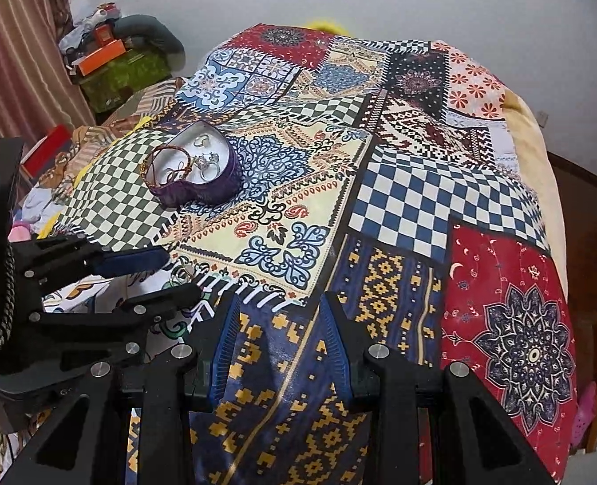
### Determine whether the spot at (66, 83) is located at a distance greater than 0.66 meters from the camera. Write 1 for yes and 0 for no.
1

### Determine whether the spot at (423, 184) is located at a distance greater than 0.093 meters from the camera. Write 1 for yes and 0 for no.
1

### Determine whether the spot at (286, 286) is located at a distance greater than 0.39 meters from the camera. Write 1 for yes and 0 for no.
0

